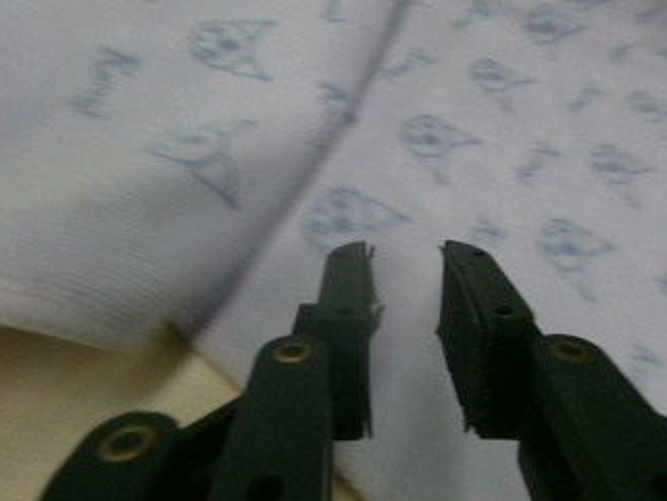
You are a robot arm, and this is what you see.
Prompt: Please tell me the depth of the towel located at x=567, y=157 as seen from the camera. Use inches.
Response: roughly 7.9 inches

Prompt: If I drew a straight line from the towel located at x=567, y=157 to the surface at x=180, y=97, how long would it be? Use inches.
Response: roughly 6.5 inches

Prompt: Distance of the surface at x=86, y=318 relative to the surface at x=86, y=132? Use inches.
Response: roughly 2.0 inches

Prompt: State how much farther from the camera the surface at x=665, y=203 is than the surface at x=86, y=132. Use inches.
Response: roughly 3.3 inches

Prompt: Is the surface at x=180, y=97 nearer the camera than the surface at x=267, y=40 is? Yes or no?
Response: yes

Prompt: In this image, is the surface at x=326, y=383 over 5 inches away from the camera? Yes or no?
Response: no

